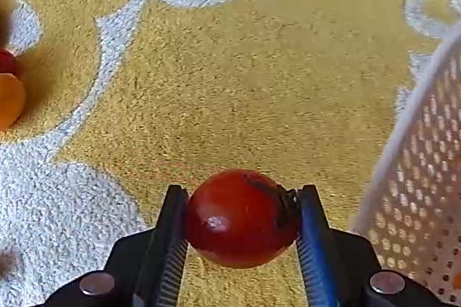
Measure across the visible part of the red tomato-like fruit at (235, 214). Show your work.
Physical size ≈ 2.8 cm
Edge pixels: (219, 172), (256, 266)
Apparent size = √((256 − 219)² + (266 − 172)²) = 101 px
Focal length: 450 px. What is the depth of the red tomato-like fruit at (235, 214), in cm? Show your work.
Distance from the camera = focal length × physical size ÷ apparent size = 450 × 2.8 ÷ 101 = 12.5 cm
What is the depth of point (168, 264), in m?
0.09
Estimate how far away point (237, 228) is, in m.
0.11
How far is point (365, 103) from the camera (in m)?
0.25
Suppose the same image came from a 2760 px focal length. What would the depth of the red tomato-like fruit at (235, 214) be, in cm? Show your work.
Distance from the camera = focal length × physical size ÷ apparent size = 2760 × 2.8 ÷ 101 = 76.5 cm
